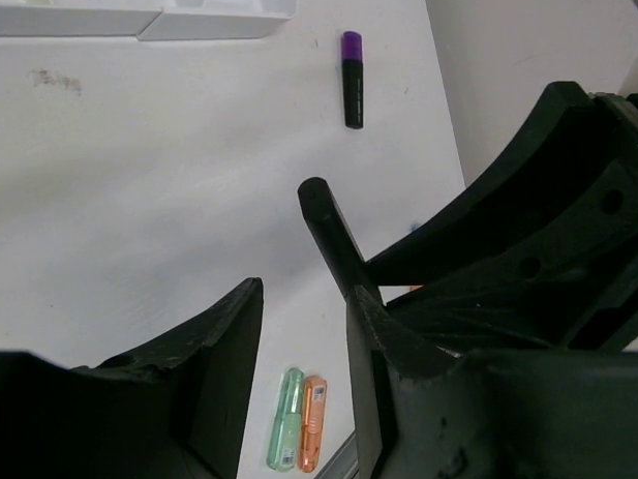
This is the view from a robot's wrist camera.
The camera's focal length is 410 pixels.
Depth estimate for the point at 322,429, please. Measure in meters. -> 0.384 m
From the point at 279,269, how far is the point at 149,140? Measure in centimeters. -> 15.4 cm
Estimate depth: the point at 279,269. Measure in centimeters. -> 37.3 cm
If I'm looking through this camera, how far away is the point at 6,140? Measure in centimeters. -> 22.9 cm
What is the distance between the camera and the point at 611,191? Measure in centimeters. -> 11.8 cm
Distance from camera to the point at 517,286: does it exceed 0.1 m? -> Yes
